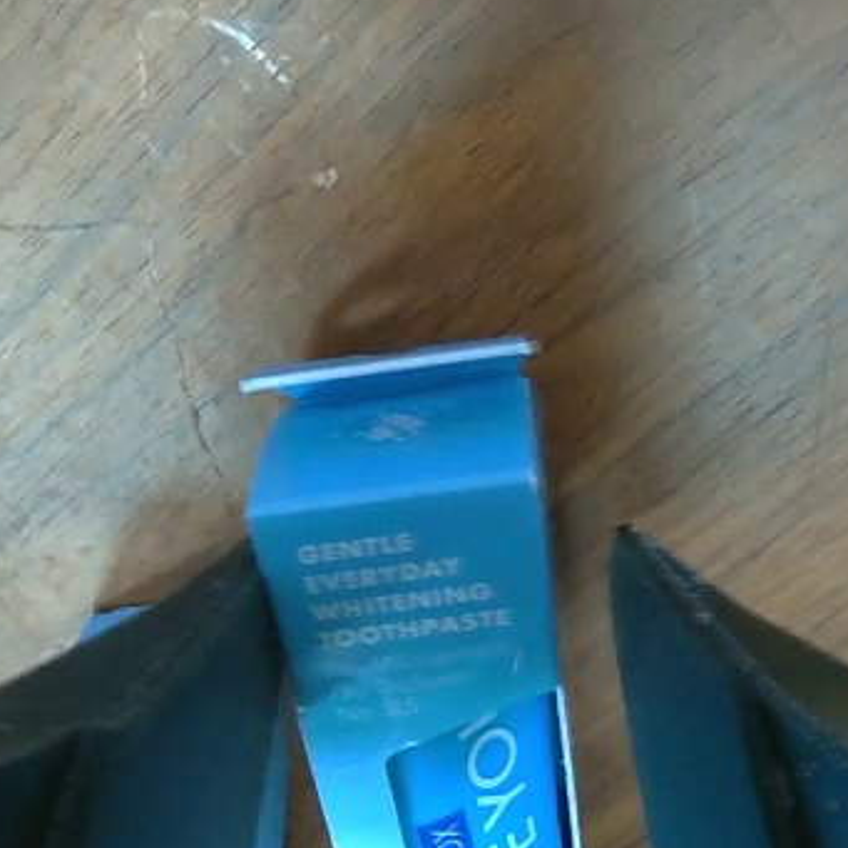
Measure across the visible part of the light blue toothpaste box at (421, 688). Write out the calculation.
True size: about 3.4 cm
Opposite edges: (300, 700), (557, 675)
Size in pixels = sqrt((557 - 300)^2 + (700 - 675)^2) = 258 px
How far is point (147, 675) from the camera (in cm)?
9.0
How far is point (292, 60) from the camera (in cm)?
12.9
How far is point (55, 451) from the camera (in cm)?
15.4
